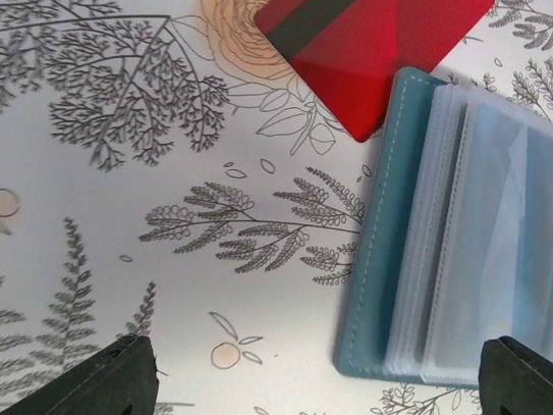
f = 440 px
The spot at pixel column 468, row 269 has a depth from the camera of 13.9 cm.
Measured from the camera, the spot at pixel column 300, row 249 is 14.1 cm away.
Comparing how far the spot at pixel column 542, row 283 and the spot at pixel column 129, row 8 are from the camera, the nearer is the spot at pixel column 129, row 8.
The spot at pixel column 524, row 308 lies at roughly 14.8 cm from the camera.
